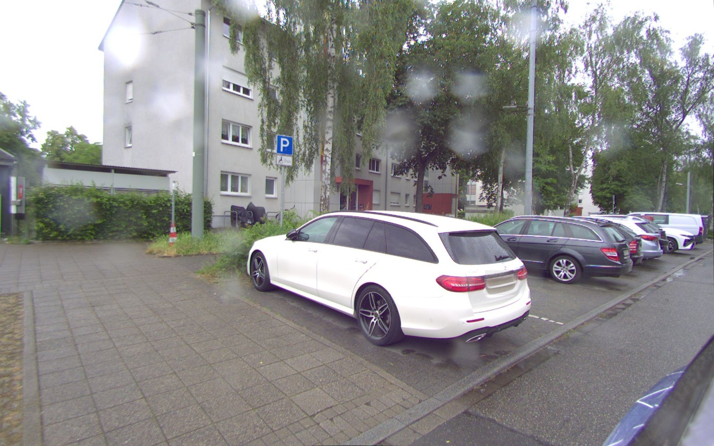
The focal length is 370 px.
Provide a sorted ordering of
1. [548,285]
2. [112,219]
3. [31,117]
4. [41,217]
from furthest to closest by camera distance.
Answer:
[31,117] > [112,219] > [41,217] > [548,285]

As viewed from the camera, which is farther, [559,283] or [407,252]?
[559,283]

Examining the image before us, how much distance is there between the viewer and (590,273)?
8.10 meters

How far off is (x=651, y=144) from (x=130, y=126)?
4004 centimetres

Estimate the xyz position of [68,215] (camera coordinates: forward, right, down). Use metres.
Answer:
(10.97, -8.44, -0.08)

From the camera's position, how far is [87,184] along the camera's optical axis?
12.2 metres

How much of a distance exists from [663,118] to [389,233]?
34.7m

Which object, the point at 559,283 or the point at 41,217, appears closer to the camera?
the point at 559,283

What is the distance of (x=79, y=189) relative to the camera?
11.3 metres

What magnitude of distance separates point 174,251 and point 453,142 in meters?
19.7

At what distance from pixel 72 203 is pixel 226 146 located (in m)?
9.21

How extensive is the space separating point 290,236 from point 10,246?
29.4ft

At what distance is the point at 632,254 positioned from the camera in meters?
8.11

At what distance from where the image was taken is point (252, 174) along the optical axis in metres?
21.0

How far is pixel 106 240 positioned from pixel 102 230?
324mm

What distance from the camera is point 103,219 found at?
38.0ft

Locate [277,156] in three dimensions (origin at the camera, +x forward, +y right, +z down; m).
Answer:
(8.44, -1.71, -1.37)

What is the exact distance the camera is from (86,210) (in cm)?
1127

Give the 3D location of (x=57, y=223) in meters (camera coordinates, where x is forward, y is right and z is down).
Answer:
(10.83, -8.66, 0.13)

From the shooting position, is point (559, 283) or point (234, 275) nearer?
point (234, 275)

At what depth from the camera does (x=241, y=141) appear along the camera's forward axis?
22.3 metres

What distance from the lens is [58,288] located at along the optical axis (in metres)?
5.76

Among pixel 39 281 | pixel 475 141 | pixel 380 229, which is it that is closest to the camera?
pixel 380 229
